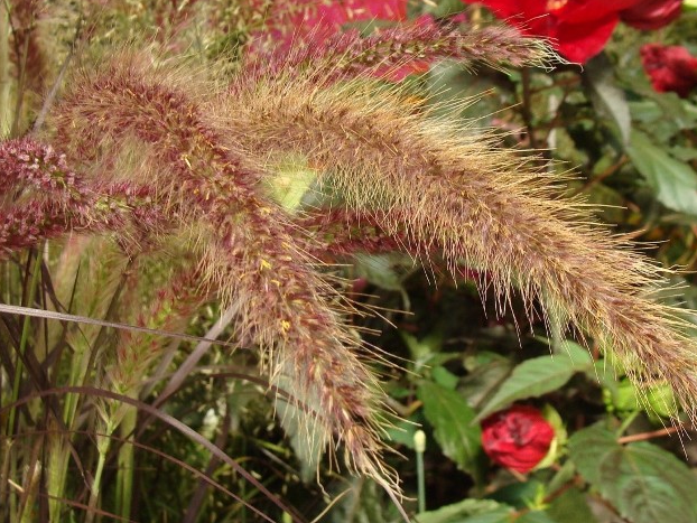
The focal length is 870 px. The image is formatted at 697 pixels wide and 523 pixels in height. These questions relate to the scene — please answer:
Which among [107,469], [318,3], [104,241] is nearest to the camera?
[104,241]

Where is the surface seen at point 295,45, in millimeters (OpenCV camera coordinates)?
(-29, -117, 471)

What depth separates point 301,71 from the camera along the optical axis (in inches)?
17.0

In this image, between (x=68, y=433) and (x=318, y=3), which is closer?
(x=68, y=433)

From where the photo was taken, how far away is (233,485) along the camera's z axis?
0.80m

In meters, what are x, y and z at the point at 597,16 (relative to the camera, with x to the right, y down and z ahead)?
(0.18, -0.18, 0.64)

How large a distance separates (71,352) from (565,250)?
38 cm

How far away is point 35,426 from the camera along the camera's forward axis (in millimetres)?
496

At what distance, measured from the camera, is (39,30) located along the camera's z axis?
0.54m

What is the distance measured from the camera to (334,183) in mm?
485

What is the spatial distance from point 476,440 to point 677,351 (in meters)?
0.44

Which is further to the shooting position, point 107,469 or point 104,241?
point 107,469

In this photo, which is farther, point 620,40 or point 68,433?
point 620,40

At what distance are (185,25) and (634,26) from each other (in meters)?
0.35

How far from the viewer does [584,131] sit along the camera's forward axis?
2.88ft

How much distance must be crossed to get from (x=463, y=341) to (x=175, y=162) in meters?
0.58

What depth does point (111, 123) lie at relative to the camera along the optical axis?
0.36m

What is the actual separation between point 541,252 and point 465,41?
0.13 m

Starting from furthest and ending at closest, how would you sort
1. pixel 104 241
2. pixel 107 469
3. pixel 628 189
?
1. pixel 628 189
2. pixel 107 469
3. pixel 104 241

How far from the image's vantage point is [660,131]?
915mm

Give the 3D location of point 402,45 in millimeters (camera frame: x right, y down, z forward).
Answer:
(27, -106, 424)

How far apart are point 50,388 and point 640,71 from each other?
0.65m

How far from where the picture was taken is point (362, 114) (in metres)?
0.38
